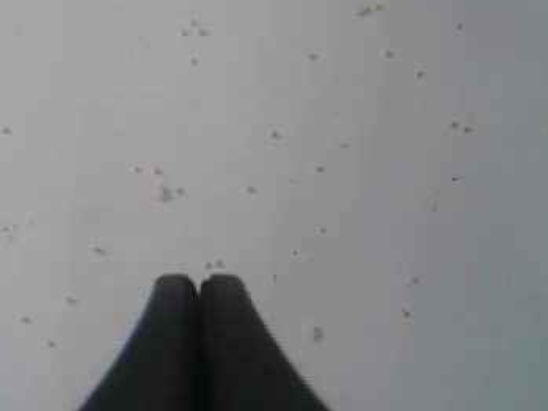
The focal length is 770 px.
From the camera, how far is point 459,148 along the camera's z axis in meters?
0.237

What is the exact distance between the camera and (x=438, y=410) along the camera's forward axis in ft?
0.805

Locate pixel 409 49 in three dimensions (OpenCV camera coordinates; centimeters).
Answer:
(3.9, -4.6, 22.9)

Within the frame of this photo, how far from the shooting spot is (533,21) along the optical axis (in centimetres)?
23.6

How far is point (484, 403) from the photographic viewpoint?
9.76 inches

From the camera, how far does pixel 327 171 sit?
0.229 metres

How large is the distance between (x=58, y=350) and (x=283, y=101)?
9.6 centimetres

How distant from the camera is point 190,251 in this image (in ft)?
0.736

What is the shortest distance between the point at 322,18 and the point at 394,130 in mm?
40

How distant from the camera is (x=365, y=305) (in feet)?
0.777

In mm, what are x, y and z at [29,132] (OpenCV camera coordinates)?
(-69, -20, 210)

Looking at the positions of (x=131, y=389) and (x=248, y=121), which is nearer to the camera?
(x=131, y=389)

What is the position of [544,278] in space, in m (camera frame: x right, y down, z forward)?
(0.080, 0.021, 0.247)

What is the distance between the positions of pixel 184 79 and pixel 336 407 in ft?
0.348

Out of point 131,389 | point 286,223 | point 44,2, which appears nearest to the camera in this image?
point 131,389

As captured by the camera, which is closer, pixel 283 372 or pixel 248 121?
pixel 283 372

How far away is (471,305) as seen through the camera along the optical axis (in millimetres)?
244

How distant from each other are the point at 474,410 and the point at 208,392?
0.176 m

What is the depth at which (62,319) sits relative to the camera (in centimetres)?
21.9

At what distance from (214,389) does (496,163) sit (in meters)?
0.173

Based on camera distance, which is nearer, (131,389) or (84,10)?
(131,389)

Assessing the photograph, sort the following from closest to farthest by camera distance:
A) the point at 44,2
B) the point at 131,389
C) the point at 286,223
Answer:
the point at 131,389 < the point at 44,2 < the point at 286,223
